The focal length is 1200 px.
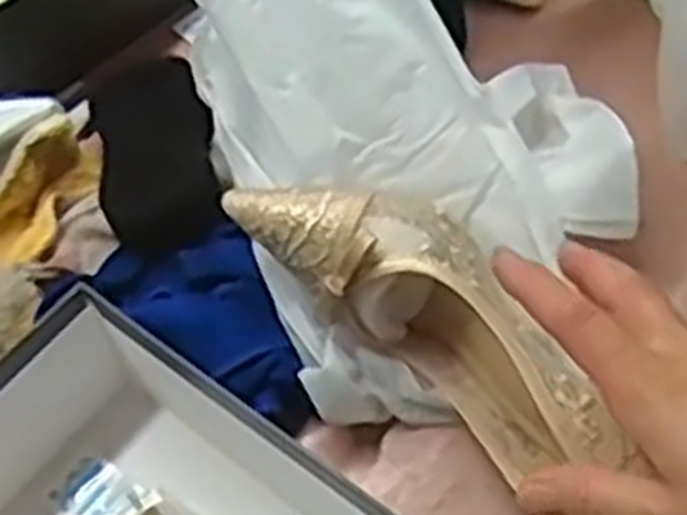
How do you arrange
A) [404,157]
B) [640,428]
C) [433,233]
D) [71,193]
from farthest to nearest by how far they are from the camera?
1. [71,193]
2. [404,157]
3. [433,233]
4. [640,428]

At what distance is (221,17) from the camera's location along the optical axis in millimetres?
607

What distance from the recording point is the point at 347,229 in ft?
1.78

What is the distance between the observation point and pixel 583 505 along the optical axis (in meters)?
0.42

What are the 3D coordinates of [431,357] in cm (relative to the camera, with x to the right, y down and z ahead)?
(4.3, 4.9, 58.6)

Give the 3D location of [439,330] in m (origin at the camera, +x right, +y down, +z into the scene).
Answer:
(0.048, 0.036, 0.595)

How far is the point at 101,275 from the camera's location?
0.62m

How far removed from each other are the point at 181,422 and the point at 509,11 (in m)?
0.32

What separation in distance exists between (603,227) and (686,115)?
115 mm

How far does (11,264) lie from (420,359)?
0.725ft

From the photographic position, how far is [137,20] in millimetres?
838

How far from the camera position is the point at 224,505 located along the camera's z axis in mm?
561

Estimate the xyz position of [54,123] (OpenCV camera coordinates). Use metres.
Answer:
(-0.155, -0.072, 0.644)

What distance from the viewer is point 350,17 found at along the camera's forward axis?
0.60 m

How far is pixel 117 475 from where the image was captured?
577mm

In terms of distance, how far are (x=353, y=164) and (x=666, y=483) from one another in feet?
0.84

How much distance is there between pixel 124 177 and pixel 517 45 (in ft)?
0.84

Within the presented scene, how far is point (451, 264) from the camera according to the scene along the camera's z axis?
0.54 meters

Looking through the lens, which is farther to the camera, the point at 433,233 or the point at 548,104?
the point at 548,104

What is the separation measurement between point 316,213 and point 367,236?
0.090 ft

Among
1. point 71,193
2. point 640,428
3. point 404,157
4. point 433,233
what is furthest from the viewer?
point 71,193

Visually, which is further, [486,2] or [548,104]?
[486,2]
